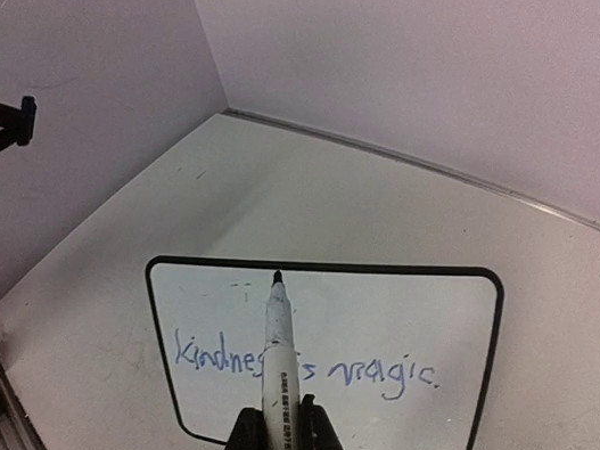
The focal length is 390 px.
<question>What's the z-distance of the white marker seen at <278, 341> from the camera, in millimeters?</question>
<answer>around 107 millimeters</answer>
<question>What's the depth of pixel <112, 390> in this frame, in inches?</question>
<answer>around 17.7 inches</answer>
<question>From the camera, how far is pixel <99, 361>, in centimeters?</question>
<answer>around 48.3 centimeters</answer>
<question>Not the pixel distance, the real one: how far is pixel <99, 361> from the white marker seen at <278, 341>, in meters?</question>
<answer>around 0.493 meters</answer>
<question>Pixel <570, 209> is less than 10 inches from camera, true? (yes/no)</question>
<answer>no</answer>
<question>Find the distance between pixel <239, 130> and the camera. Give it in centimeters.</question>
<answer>around 82.1 centimeters</answer>
